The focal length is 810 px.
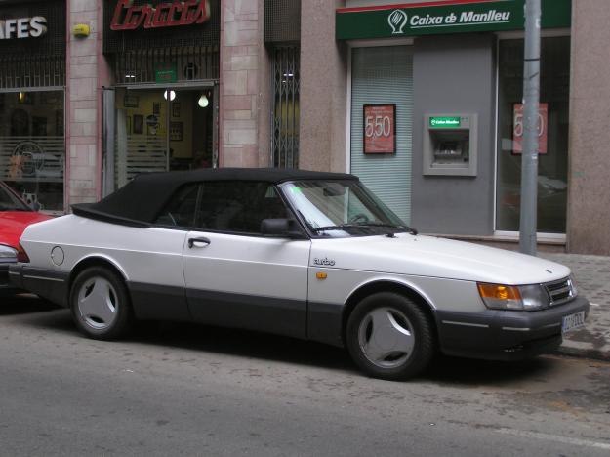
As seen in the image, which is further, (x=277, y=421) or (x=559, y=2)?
(x=559, y=2)

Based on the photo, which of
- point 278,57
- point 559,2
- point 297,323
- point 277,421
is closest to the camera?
point 277,421

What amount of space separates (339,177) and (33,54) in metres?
12.3

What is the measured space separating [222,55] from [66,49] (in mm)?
3820

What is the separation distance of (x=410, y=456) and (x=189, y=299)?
2.96 metres

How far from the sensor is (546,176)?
13305 millimetres

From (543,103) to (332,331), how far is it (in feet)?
27.2

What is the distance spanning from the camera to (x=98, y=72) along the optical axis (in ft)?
54.5

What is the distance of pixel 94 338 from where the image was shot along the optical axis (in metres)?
7.55

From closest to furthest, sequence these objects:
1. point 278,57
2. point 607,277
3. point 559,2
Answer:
point 607,277 → point 559,2 → point 278,57

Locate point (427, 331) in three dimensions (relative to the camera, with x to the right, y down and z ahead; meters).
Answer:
(0.90, 0.76, 5.95)

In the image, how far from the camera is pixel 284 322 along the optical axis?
6.53m

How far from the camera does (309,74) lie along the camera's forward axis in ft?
48.1

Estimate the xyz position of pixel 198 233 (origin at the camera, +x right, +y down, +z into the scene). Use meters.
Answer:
(-0.91, 0.05, 6.95)

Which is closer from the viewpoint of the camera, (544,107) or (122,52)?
(544,107)

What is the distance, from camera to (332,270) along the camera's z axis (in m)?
6.29

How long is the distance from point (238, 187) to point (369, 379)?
1994 millimetres

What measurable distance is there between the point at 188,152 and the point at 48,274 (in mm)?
9058

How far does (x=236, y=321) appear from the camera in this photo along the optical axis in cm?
677

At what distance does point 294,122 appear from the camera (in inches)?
596

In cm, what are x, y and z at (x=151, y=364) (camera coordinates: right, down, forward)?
(-126, 112, 667)

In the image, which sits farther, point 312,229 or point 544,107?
point 544,107

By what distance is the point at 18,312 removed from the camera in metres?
9.08
